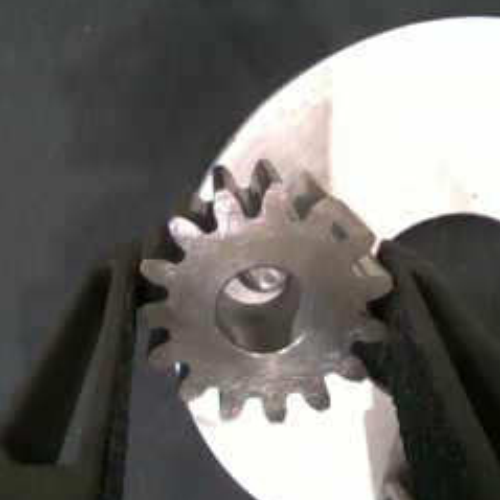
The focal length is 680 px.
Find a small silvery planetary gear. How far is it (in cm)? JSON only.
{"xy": [247, 233], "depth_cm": 10.6}
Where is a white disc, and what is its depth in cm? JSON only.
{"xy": [434, 118], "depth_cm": 15.3}
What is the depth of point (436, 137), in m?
0.154
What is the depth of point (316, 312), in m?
0.110
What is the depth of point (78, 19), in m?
0.150
